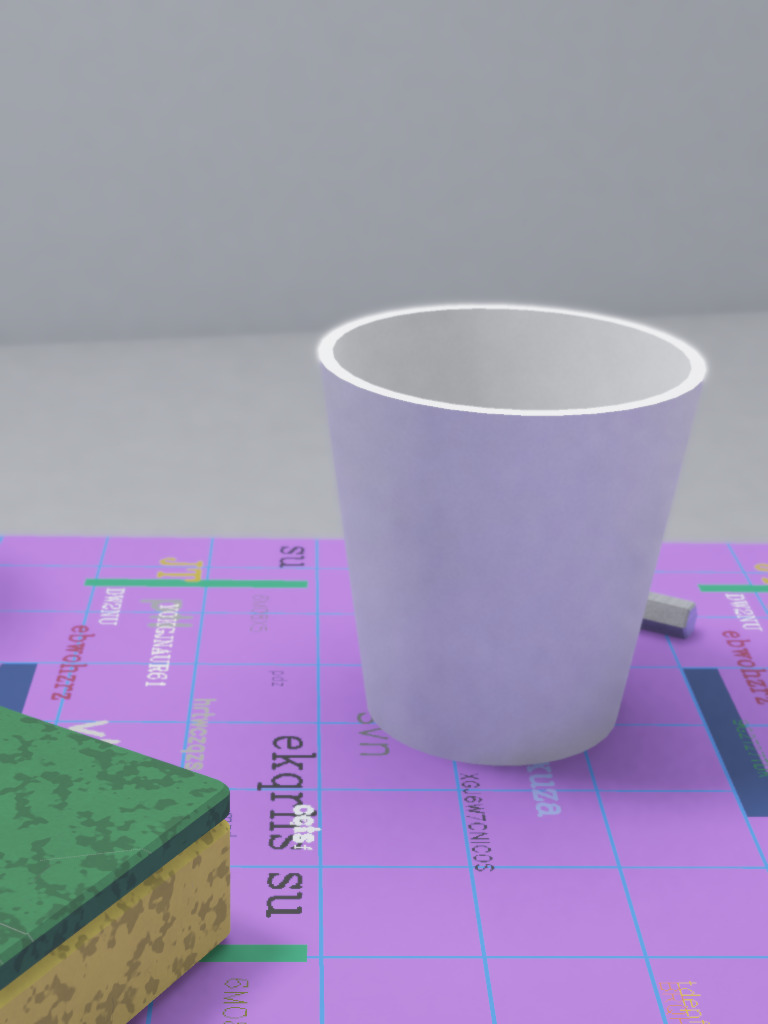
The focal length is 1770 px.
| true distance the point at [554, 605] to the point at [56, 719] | 11 centimetres |
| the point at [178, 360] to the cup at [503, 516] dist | 263 centimetres |
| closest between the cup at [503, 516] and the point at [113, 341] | the cup at [503, 516] |
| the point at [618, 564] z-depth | 35 centimetres |
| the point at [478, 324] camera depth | 40 centimetres |
